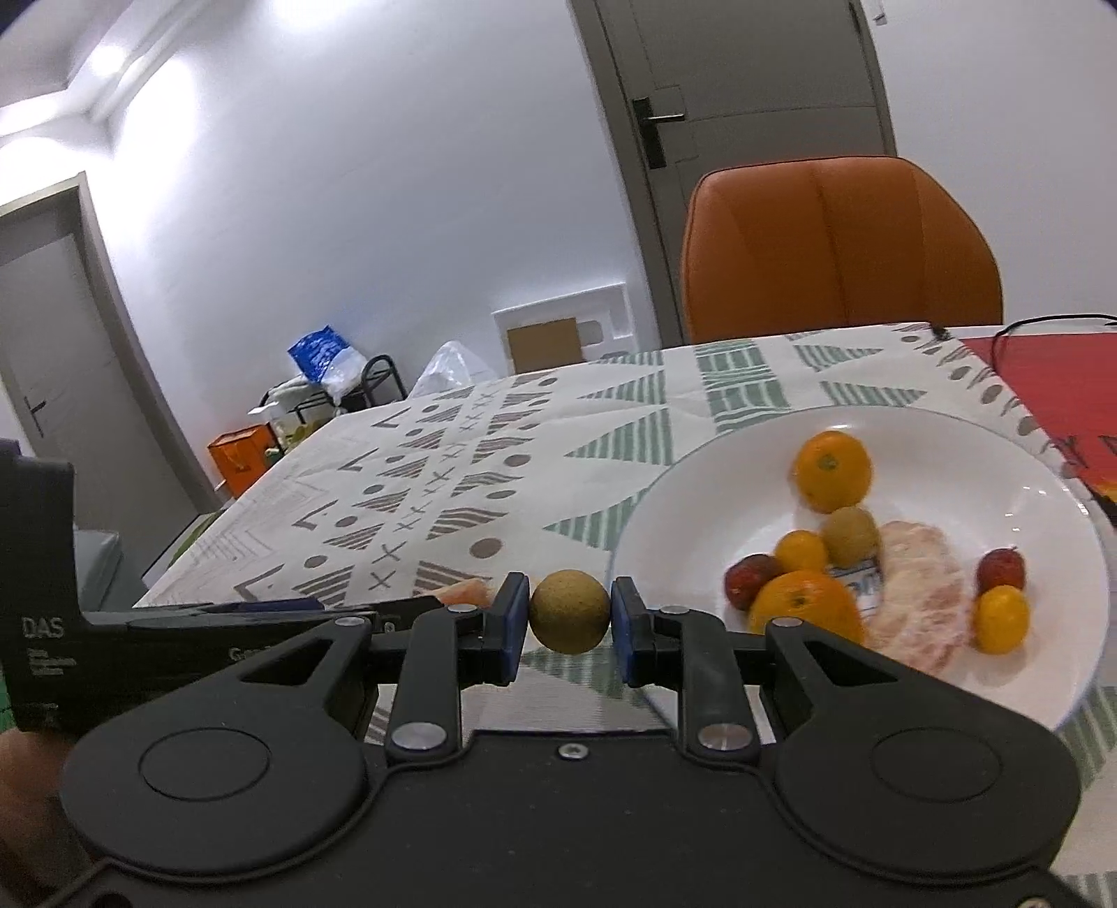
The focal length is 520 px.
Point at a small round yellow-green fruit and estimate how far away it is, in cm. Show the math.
Position in the image: (567, 616)
Opposite edges: (569, 569), (569, 654)
Apparent size = 654 - 569 = 85 px
Physical size ≈ 2.1 cm
Distance = focal length * physical size / apparent size = 520 * 2.1 / 85 = 12.8 cm
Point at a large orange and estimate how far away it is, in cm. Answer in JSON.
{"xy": [831, 468], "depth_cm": 21.3}
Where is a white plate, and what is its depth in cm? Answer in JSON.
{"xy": [727, 502], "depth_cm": 23.8}
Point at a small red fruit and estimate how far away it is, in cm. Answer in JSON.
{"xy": [746, 578], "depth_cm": 18.5}
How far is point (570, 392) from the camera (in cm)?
43.5
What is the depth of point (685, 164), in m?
1.343
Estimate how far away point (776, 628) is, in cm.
8.5
